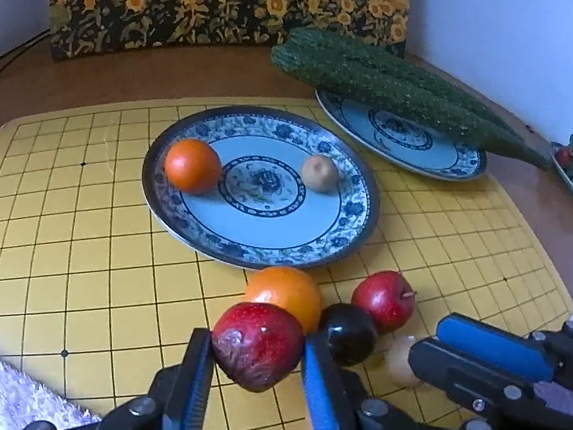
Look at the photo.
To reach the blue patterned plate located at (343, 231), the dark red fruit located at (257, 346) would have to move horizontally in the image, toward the right.
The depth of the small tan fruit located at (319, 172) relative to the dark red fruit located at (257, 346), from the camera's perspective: farther.
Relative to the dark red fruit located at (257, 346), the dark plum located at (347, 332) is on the right in the image.
